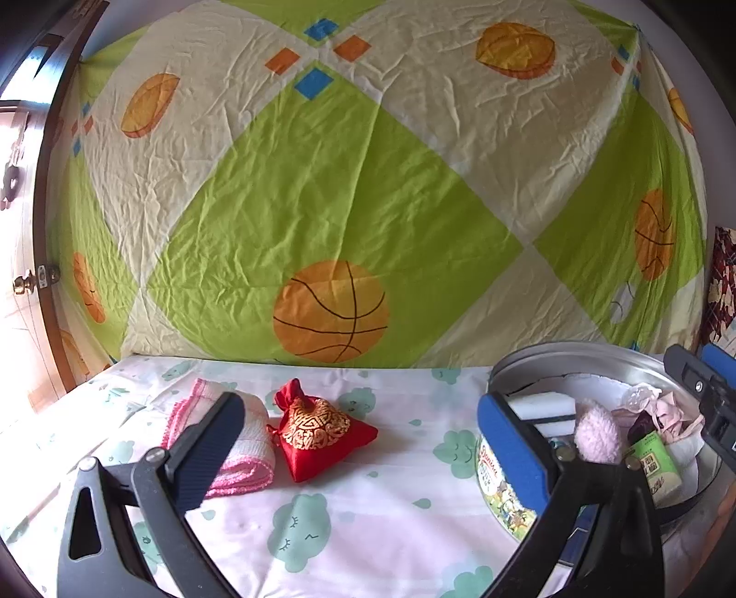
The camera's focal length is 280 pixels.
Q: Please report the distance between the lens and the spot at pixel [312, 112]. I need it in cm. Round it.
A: That's 26 centimetres.
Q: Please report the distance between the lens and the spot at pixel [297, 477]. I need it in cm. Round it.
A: That's 19 centimetres.
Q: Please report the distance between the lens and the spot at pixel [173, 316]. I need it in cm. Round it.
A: That's 37 centimetres.
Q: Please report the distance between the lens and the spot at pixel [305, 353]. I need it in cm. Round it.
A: That's 38 centimetres.
